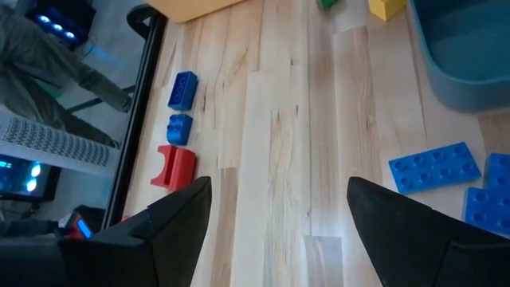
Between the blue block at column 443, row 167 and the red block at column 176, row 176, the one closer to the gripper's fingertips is the blue block.
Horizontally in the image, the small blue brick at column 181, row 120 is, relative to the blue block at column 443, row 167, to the left.
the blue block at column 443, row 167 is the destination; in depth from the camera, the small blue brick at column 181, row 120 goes closer
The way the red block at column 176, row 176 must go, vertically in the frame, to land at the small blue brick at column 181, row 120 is up.
